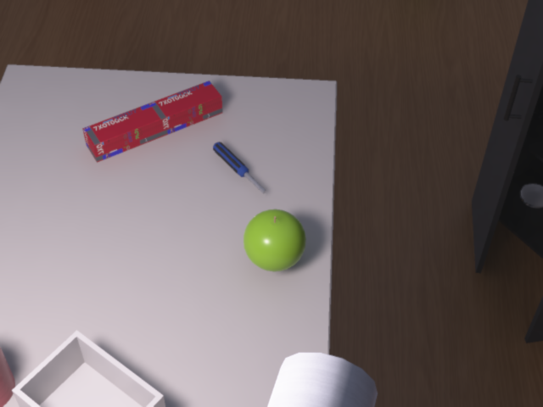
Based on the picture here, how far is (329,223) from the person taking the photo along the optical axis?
121.5cm

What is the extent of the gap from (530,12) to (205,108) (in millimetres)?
908

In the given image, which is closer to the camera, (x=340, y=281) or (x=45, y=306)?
(x=45, y=306)

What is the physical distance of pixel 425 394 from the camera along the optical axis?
6.776 ft

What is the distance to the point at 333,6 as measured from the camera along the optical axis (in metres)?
3.02

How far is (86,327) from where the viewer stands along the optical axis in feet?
3.62

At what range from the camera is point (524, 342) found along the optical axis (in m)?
2.16

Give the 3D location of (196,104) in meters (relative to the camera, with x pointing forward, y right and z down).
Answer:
(1.313, -0.113, -0.149)

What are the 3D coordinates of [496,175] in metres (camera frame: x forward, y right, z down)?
(2.115, 0.546, -0.069)

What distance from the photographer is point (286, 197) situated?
4.083ft

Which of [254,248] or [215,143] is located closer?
[254,248]

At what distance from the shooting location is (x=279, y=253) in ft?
3.64

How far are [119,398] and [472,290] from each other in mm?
1408

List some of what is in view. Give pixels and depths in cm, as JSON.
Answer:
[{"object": "screwdriver", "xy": [235, 164], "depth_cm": 126.4}]

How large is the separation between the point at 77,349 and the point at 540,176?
70.49 inches

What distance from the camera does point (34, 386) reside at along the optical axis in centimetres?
99.9

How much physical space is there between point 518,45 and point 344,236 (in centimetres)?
69.6

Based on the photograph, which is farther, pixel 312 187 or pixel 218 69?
pixel 218 69
